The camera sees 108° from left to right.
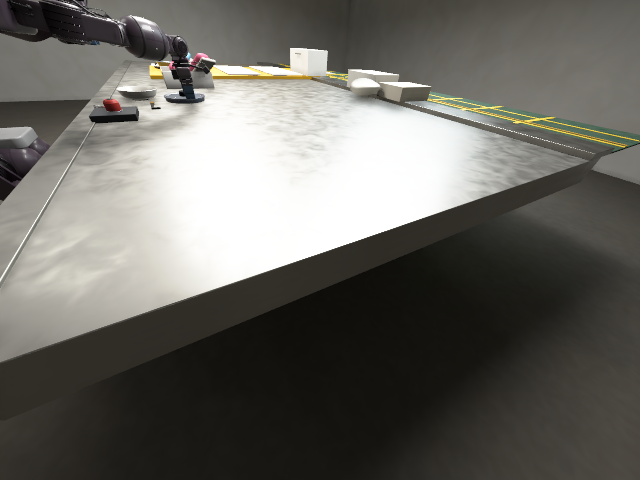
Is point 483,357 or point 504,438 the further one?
point 483,357

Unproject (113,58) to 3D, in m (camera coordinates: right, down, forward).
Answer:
(-3.547, -3.118, 3.987)

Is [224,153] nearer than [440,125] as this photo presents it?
Yes

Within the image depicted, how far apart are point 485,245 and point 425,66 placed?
410.8 centimetres

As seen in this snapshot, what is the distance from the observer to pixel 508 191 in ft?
2.008

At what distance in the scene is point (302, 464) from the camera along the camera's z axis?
27.31 inches

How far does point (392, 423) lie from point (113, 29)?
5.323ft

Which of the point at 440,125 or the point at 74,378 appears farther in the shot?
the point at 440,125

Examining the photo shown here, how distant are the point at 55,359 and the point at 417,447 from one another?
36.73 inches

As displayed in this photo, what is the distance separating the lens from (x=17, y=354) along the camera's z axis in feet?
0.788

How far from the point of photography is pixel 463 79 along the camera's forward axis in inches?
143.58

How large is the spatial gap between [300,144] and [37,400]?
2.532 ft

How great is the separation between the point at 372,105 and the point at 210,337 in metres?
1.492

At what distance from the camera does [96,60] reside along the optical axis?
12.828 ft

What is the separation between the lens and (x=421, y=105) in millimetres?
1328

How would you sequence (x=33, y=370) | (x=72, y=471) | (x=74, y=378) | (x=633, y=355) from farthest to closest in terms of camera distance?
1. (x=633, y=355)
2. (x=72, y=471)
3. (x=74, y=378)
4. (x=33, y=370)

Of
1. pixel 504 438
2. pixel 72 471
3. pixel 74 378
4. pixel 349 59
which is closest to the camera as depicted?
pixel 74 378

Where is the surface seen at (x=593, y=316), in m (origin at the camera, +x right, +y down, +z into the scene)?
(1.359, 0.380, 1.153)

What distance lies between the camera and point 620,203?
211.0 centimetres

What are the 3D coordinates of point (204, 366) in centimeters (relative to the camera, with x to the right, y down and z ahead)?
(-44.1, 48.3, 88.5)

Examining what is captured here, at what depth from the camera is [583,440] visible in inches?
30.43

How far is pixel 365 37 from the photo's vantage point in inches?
200.11

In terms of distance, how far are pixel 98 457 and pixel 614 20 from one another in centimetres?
487.9
